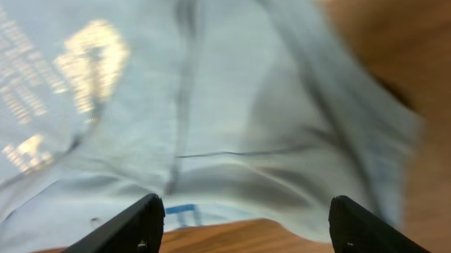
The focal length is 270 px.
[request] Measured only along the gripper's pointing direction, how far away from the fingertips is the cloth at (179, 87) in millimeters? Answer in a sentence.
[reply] Depth-wise, along the approach, the cloth at (179, 87) lies in front of the fingers by 103 mm.
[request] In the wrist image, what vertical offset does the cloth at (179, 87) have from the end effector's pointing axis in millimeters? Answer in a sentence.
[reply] To line the gripper up with the cloth at (179, 87) in its own frame, it must move 9 mm up.
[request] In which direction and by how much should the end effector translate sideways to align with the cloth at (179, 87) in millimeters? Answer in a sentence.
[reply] The lateral shift required before the jaws line up with the cloth at (179, 87) is 46 mm to the left.
